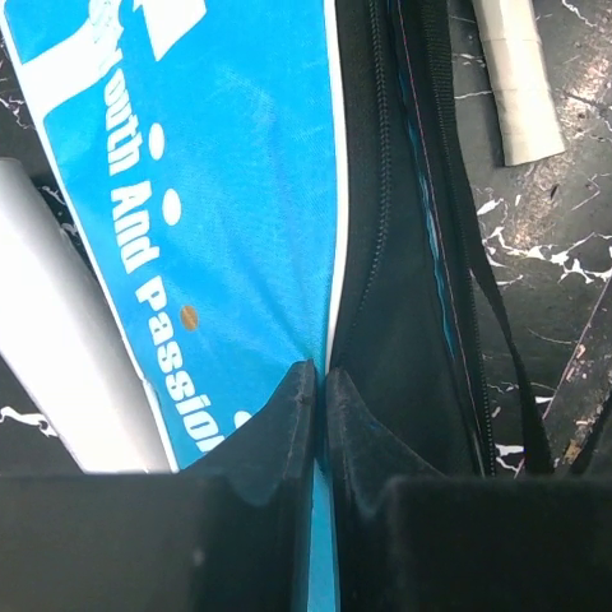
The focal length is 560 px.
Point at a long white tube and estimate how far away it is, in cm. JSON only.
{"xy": [534, 143], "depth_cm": 28.6}
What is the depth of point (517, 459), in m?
0.333
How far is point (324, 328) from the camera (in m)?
0.144
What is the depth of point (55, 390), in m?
0.291
